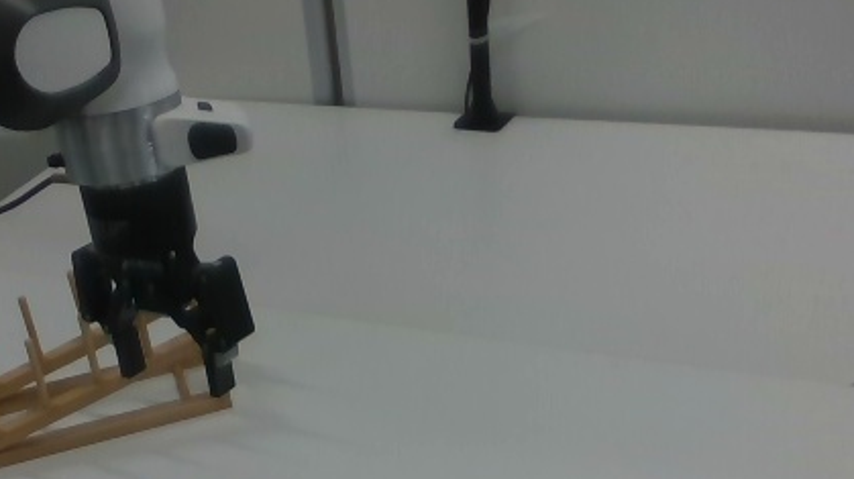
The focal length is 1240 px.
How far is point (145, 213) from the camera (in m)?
0.832
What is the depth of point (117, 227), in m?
0.836
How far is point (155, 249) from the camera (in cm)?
84.4
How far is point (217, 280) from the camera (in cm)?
84.1
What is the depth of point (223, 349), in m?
0.869
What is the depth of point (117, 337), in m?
0.931
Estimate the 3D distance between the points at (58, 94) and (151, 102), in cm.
8.8
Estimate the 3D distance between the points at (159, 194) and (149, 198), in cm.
0.8
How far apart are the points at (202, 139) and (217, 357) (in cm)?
15.5
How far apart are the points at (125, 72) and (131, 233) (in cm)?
10.8
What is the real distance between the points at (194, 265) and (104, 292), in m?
0.116
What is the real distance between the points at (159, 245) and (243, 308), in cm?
7.3
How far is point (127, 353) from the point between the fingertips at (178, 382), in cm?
4.8
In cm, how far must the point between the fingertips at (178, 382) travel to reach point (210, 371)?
5.4
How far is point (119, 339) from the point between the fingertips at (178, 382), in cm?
5.6
